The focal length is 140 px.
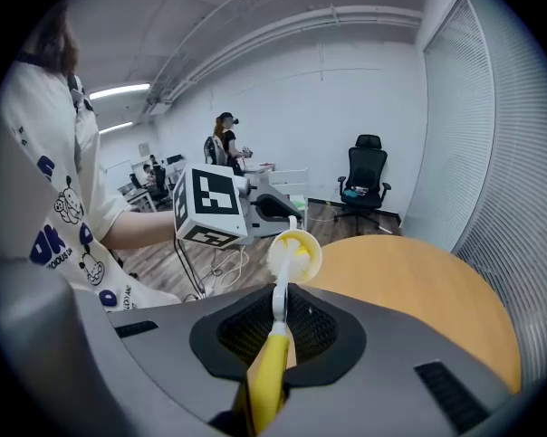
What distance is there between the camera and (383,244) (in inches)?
17.98

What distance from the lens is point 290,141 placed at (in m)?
2.072

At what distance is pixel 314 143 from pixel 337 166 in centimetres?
49.3

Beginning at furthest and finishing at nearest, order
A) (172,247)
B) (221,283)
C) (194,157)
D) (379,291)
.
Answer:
(194,157) → (172,247) → (221,283) → (379,291)

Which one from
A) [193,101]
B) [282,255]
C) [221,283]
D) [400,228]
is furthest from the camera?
[193,101]

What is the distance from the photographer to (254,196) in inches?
8.07

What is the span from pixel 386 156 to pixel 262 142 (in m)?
2.000

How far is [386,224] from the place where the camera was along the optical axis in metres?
1.637

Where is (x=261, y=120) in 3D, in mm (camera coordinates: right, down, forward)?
(-233, -1733, 2130)

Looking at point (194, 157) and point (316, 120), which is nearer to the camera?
point (316, 120)

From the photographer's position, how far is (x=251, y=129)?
230.2 cm

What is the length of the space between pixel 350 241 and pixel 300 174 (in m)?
0.838

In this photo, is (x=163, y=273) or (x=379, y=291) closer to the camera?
(x=379, y=291)

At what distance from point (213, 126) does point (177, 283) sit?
315.3 centimetres

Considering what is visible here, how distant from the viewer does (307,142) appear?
1.945m

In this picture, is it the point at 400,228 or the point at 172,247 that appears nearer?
the point at 400,228

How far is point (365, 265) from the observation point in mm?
396

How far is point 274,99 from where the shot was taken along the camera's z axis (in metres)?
1.829

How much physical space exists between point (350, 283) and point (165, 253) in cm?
233.0

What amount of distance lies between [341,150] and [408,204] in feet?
3.970

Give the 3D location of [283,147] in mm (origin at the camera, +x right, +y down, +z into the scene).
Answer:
(169, -1205, 2179)

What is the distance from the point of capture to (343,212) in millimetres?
2039

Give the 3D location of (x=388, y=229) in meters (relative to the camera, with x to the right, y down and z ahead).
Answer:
(1.609, 0.154, 1.556)
